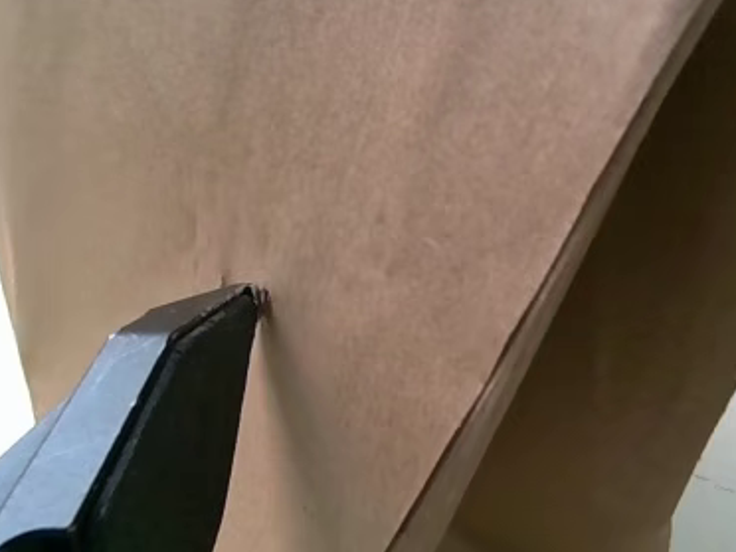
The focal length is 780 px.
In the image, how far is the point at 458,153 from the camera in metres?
0.077

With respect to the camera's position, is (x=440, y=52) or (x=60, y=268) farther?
(x=60, y=268)

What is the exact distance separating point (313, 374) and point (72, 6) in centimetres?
7.7

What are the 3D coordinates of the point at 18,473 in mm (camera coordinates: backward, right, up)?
(-67, -28, -16)

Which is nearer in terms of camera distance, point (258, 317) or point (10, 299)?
point (258, 317)

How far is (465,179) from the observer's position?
0.076 metres

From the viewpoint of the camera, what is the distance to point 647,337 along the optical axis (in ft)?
0.281

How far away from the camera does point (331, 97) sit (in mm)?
91

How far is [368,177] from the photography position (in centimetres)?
8.8

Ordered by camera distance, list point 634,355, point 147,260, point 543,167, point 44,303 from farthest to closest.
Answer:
point 44,303 → point 147,260 → point 634,355 → point 543,167

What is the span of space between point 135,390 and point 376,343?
2.7cm

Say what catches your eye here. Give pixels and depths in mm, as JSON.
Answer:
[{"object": "bag", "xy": [422, 190], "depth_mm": 81}]

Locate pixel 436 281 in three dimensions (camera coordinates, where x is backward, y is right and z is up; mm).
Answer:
(-79, 7, -1)

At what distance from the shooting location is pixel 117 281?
13.8cm

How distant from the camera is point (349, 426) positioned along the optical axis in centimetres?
9.2

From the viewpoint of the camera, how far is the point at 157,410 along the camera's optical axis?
0.072m

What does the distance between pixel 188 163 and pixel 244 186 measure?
0.013m

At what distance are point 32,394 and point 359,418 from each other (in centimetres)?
12.4
